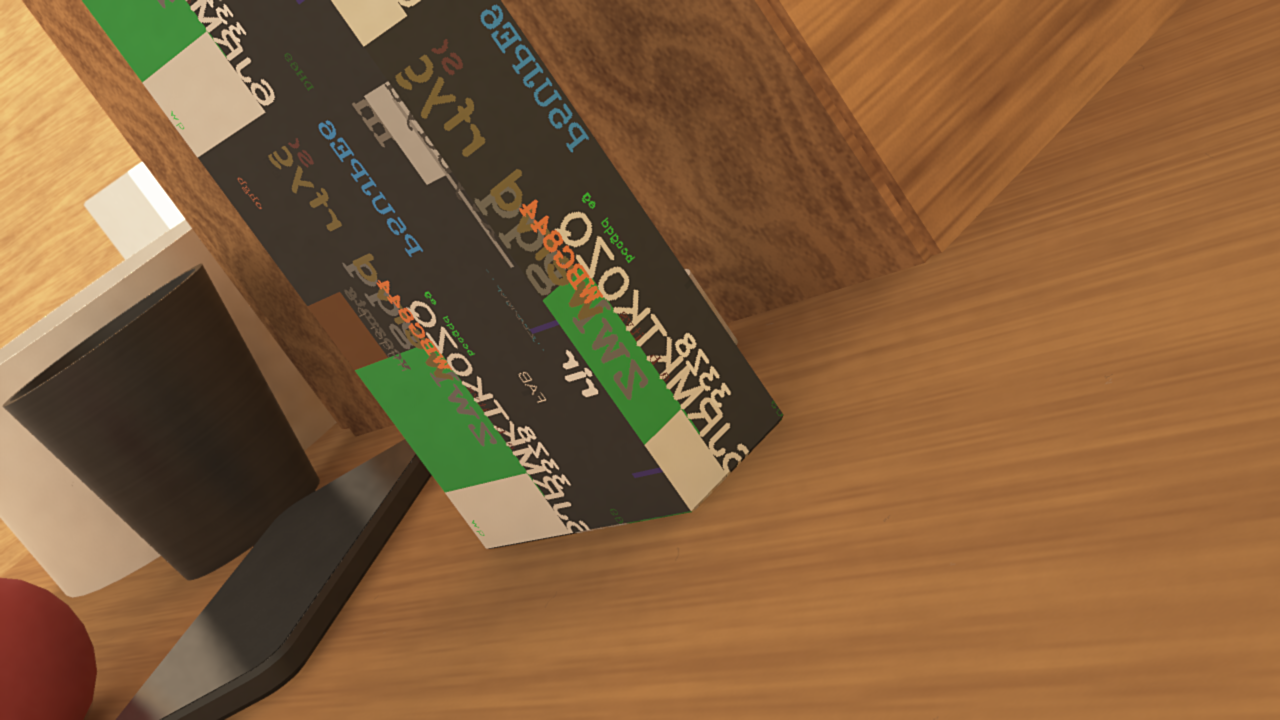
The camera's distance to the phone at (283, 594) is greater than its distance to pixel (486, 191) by 0.140 meters.
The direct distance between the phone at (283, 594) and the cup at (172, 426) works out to 0.130 meters.
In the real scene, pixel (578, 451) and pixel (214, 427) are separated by 0.260 meters, point to point.
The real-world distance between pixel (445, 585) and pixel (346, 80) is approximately 0.140 meters.
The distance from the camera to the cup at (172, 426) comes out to 0.650 meters.
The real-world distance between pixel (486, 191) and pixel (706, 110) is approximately 0.107 meters.
